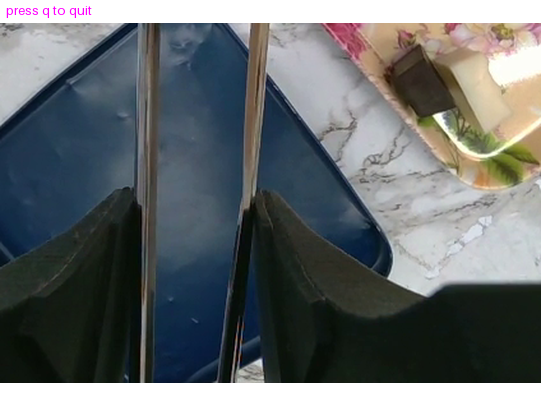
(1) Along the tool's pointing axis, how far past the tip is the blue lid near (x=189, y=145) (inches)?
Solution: roughly 3.3 inches
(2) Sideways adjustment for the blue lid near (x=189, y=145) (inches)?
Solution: left 0.3 inches
